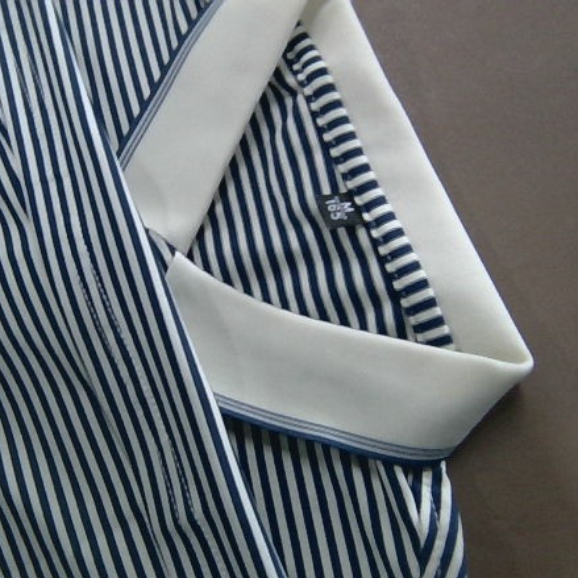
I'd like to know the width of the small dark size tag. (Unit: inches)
0.5

